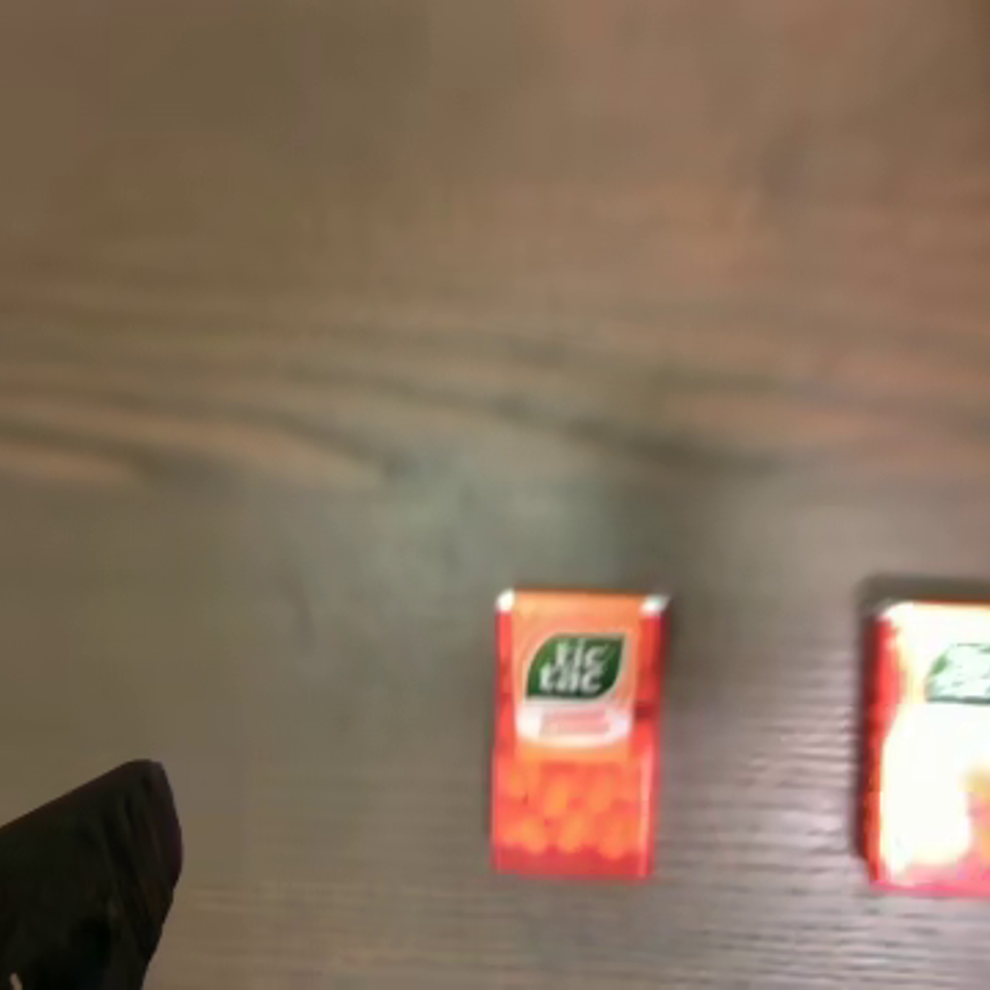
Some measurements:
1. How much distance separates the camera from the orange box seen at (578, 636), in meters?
~0.193 meters
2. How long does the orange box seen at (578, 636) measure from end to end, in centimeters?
~6.3 centimeters
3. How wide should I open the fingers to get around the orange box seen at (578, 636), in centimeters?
~3.5 centimeters
